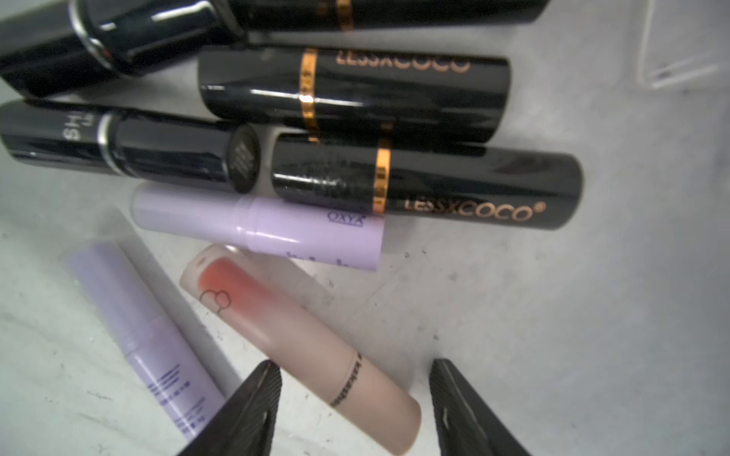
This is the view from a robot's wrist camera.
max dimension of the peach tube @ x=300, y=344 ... 10 centimeters
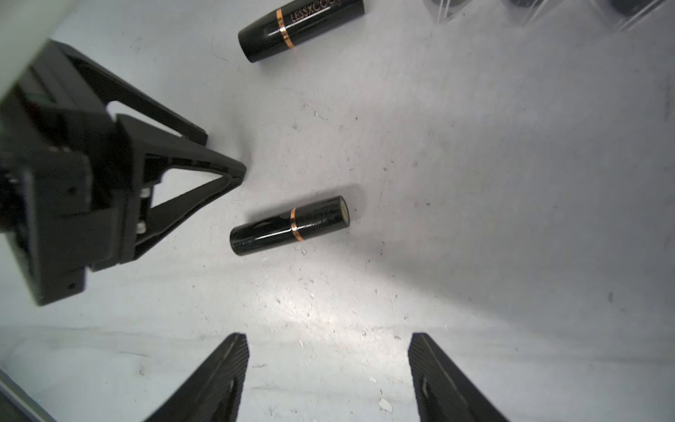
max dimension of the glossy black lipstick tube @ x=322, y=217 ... 8 centimeters
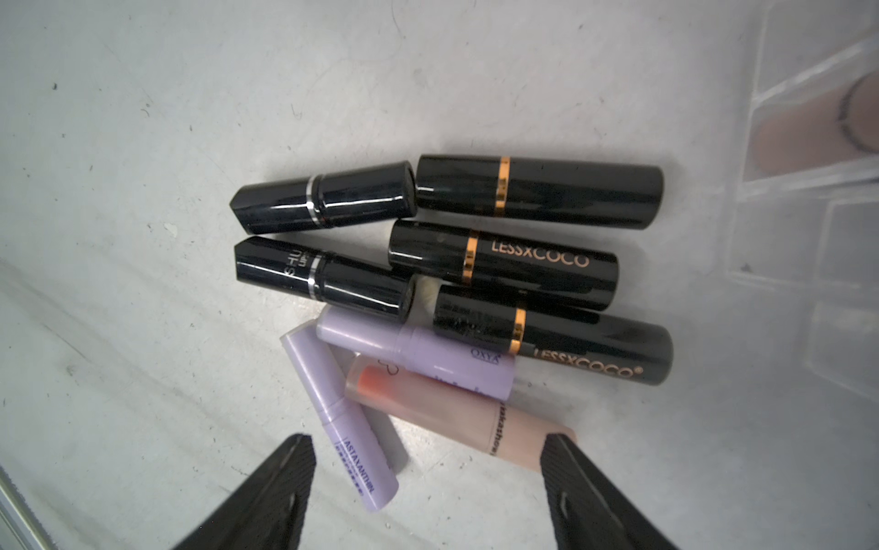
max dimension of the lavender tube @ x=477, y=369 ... 8 centimeters
